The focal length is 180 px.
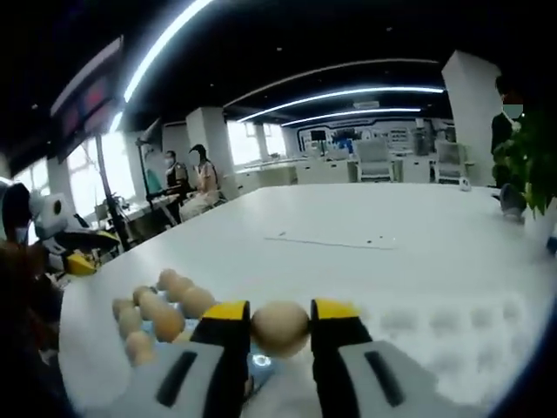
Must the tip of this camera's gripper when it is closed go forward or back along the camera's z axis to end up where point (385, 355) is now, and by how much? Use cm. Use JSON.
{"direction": "back", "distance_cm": 8.2}

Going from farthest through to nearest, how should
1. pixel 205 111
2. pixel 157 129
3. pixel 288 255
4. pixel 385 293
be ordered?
pixel 205 111, pixel 157 129, pixel 288 255, pixel 385 293

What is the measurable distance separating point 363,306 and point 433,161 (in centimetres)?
251.8

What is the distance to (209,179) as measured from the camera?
81.69 inches

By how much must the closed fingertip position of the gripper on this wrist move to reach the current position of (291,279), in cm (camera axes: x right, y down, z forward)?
(0.5, 4.4, 14.5)

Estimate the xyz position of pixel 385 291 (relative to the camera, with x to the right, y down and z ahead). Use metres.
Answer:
(0.139, 0.101, 0.200)

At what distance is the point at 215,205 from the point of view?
2.148 meters

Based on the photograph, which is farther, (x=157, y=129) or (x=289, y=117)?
(x=289, y=117)

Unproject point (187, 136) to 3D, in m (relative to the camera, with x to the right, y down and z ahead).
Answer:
(-2.631, -2.228, 4.330)

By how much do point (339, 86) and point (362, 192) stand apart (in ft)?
14.892

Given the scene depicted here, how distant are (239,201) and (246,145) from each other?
5472 mm

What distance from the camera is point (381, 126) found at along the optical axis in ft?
18.345

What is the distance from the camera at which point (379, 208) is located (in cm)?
47.6

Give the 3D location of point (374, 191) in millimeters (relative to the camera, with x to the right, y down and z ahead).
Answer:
(370, -95, 651)

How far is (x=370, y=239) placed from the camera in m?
0.333

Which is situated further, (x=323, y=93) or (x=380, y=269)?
(x=323, y=93)

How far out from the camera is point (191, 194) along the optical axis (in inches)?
88.50

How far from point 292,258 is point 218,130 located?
4.532 metres

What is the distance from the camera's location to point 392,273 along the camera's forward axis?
22.9 centimetres

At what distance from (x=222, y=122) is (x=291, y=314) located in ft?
15.974

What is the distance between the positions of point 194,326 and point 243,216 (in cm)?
49.4

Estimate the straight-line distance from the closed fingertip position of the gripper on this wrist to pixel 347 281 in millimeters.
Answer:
146

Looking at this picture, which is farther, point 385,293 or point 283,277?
point 283,277

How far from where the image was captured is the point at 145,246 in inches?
19.73

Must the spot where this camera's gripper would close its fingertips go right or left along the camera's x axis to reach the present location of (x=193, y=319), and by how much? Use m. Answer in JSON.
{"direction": "left", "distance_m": 0.109}

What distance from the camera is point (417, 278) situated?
0.200m

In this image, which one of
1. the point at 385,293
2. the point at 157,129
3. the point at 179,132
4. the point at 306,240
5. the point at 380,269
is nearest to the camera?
the point at 385,293
